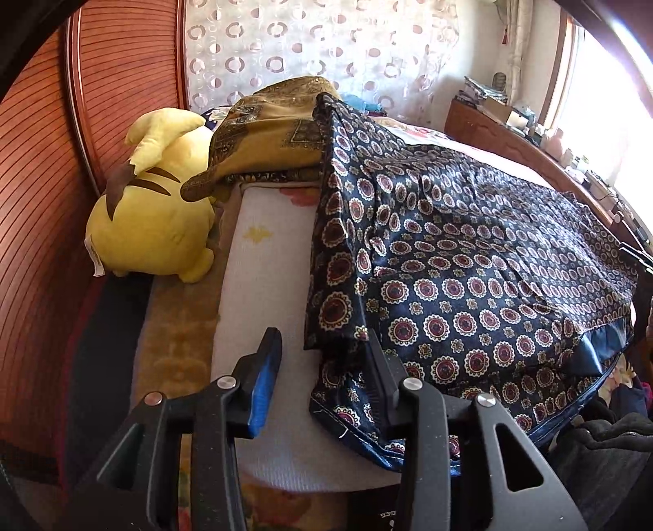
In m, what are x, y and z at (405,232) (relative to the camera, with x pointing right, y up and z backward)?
(0.067, 0.034, -0.188)

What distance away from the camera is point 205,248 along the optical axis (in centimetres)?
45.7

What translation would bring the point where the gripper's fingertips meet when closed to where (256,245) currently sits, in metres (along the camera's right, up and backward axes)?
(-0.045, 0.056, -0.045)

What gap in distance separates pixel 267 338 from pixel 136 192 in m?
0.38

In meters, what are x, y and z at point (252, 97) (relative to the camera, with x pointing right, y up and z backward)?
(-0.111, 0.294, -0.332)

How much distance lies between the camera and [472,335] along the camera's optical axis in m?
0.13

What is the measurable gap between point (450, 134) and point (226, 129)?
2443mm

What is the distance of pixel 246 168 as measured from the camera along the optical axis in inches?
8.34

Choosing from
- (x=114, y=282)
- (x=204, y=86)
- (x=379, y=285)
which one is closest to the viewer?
(x=379, y=285)

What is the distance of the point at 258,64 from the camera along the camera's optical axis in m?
1.45

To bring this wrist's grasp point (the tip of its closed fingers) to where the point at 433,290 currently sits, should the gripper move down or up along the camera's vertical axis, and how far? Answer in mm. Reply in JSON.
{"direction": "up", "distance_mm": 25}

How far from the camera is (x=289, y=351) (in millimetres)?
128

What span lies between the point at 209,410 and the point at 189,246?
40.1cm

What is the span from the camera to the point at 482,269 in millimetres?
165

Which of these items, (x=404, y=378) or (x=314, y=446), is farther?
(x=314, y=446)

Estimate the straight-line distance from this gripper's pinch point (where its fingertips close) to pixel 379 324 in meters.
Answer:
0.03

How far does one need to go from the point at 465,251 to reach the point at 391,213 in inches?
2.69

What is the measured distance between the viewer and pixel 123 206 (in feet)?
0.98

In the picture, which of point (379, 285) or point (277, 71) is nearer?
point (379, 285)

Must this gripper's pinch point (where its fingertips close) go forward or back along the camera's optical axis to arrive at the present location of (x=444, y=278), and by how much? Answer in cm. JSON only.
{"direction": "forward", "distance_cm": 2.3}

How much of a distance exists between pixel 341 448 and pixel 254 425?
0.187ft

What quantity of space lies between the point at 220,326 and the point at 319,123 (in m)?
0.21

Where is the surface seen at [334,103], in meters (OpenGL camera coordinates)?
(0.015, 0.176, -0.215)

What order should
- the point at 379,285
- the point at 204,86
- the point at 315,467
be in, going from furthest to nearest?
the point at 204,86
the point at 379,285
the point at 315,467

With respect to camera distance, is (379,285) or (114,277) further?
(114,277)

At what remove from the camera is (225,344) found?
128mm

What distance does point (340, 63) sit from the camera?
4.972ft
